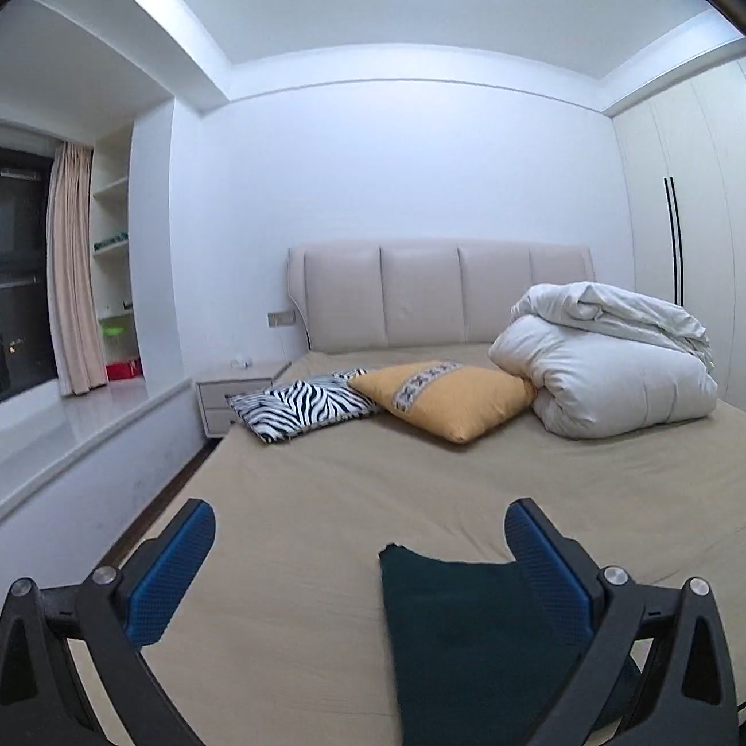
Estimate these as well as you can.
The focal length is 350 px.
> Which way does the yellow cushion located at <451, 400> have to go in the picture to reach the dark green cloth located at <480, 661>? Up or down?
down
> Answer farther or closer: relative to the camera, which way must the yellow cushion located at <451, 400> move to reach the dark green cloth located at <480, 661>?
closer
